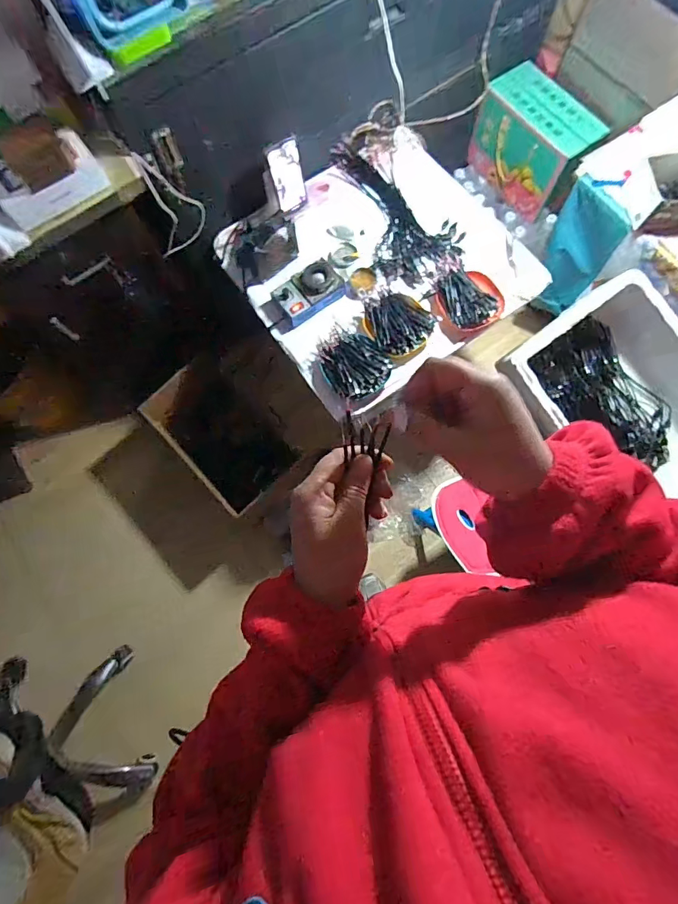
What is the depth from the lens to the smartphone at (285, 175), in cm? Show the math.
Edges: (277, 142), (290, 213)
Physical span parallel to the image plane ≈ 16.5 cm
Apparent span = √((290 − 277)² + (213 − 142)²) = 72 px
Focal length ≈ 450 px
Depth = focal length × physical span / apparent span = 450 × 16.5 / 72 = 103.1 cm
